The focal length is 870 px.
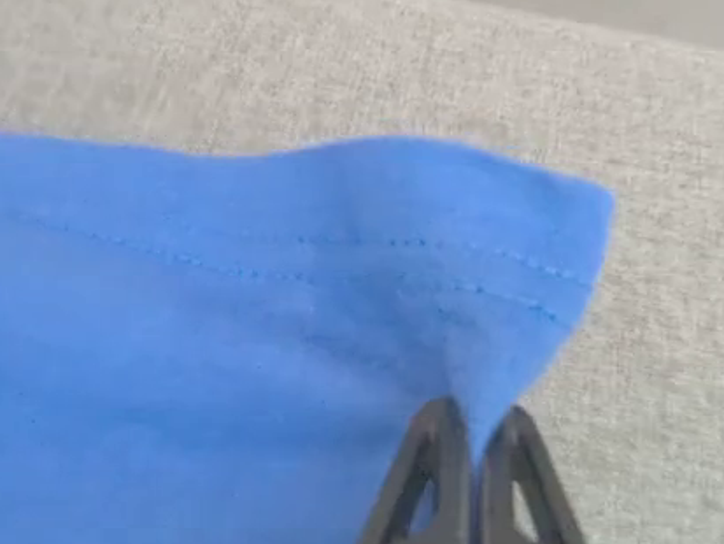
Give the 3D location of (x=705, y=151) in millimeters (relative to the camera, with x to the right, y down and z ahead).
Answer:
(78, -27, 192)

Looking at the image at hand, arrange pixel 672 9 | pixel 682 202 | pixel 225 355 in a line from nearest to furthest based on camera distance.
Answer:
1. pixel 225 355
2. pixel 682 202
3. pixel 672 9

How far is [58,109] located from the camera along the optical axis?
20.0 cm

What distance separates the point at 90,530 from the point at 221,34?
118 millimetres

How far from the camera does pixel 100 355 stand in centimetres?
16.4

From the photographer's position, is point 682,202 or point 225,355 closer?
point 225,355

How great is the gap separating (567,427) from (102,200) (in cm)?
10.2

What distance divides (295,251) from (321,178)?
1.5 cm

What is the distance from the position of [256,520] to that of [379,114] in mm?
96

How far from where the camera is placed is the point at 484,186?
0.511 ft

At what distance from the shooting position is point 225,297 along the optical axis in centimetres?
16.6

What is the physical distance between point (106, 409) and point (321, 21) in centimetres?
10.5

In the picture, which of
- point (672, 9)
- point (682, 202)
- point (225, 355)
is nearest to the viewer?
point (225, 355)

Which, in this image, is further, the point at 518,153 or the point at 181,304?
the point at 518,153

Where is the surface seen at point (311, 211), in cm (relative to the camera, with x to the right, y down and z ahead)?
(-0.9, -1.1, 16.6)

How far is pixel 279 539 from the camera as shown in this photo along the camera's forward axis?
140 mm

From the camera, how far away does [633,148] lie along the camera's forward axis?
19.3 cm

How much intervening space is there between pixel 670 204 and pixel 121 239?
0.378ft

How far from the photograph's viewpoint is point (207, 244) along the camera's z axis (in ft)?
0.561

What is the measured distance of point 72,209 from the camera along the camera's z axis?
0.178 metres

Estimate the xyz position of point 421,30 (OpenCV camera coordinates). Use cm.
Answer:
(1.5, -5.7, 20.8)

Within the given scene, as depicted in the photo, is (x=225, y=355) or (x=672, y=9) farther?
(x=672, y=9)

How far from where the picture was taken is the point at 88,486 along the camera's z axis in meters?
0.156
